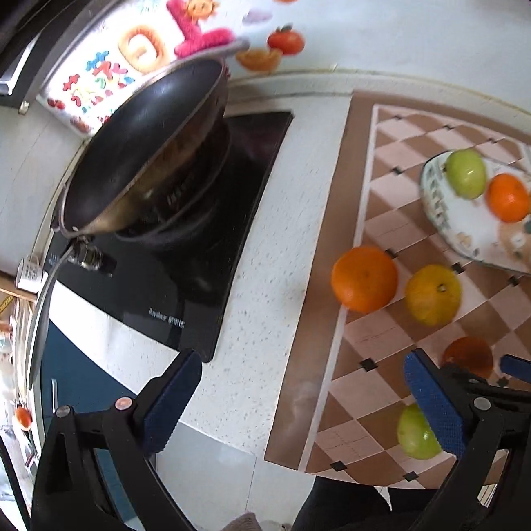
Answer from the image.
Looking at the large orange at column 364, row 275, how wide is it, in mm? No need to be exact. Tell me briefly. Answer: Around 62 millimeters across.
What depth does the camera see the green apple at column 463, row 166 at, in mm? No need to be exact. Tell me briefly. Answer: Approximately 220 millimeters.
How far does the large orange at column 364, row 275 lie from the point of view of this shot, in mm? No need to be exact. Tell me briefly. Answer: Looks like 216 millimeters.
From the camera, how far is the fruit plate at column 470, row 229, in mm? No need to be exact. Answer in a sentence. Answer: Its depth is about 245 millimeters.
